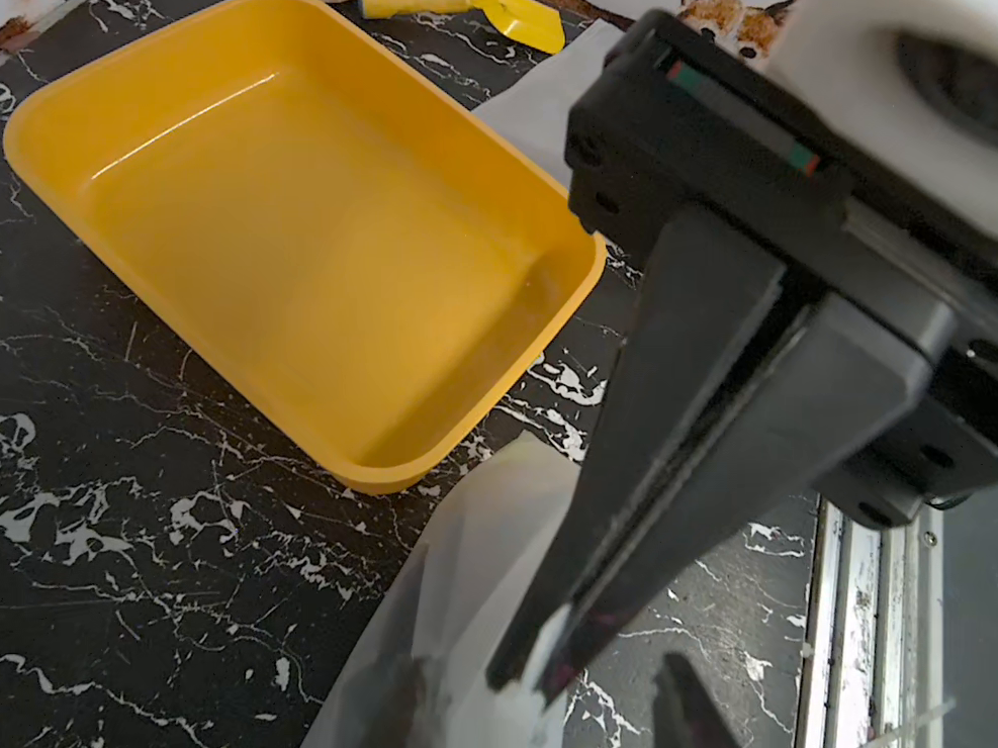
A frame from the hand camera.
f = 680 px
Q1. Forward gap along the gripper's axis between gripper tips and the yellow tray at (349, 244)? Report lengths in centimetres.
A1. 40.8cm.

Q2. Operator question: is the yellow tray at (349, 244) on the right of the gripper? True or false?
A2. False.

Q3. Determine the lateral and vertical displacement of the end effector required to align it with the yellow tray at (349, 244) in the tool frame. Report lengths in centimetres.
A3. Left by 15.2cm; down by 10.2cm.

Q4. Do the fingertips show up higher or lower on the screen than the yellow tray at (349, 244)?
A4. Lower.

